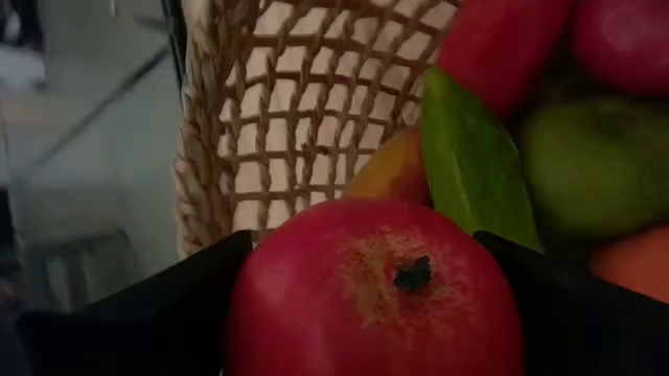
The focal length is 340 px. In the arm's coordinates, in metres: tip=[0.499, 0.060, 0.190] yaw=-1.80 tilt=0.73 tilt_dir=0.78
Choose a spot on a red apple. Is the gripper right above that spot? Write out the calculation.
Red apple: pixel (377, 298)
Spot straight below the gripper: (368, 250)
Error right in the image: about 0.024 m
Error up in the image: about -0.003 m
Image right, in the arm's axes = (cos(yaw), sin(yaw)) = (cos(-1.80), sin(-1.80)) = (-0.227, -0.974)
Image up, in the arm's axes = (-sin(yaw), cos(yaw)) = (0.974, -0.227)
Move = error right * image right + error up * image up = 0.024 * (-0.227, -0.974) + (-0.003) * (0.974, -0.227) = (-0.008, -0.023) m
Goal = tip + move = (0.499, 0.060) + (-0.008, -0.023) = (0.491, 0.037) m
Length of the move = sqrt((-0.008)^2 + (-0.023)^2) = 0.024 m
Lined up (within 0.02 m)? 0.024 >= 0.02, so no
